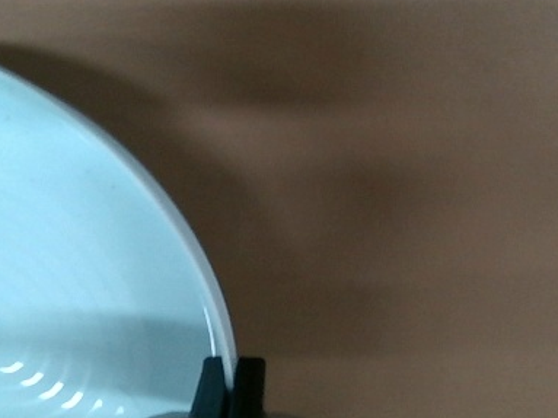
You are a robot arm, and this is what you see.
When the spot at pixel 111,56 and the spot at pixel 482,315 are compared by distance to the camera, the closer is the spot at pixel 111,56.
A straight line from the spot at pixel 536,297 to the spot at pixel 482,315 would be 0.019 m long.
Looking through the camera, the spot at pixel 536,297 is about 0.190 m away.
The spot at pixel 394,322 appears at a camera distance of 0.194 m.
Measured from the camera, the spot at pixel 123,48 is 0.157 m away.
